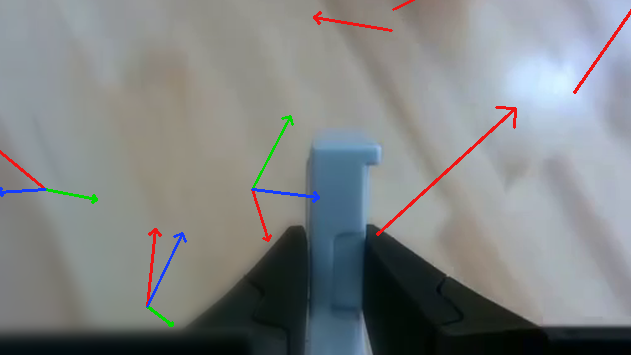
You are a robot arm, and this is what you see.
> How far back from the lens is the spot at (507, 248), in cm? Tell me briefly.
Looks like 23 cm.
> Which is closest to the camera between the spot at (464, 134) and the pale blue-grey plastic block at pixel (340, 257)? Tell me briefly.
Looks like the pale blue-grey plastic block at pixel (340, 257).
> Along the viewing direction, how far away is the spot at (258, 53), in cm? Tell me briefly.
Approximately 22 cm.
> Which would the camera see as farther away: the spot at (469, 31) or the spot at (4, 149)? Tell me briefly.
The spot at (469, 31) sits farther back.
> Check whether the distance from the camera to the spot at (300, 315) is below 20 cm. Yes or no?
Yes
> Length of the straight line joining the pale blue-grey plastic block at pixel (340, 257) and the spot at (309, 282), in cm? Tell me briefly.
Approximately 1 cm.
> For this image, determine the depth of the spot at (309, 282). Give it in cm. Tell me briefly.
It's 10 cm away.
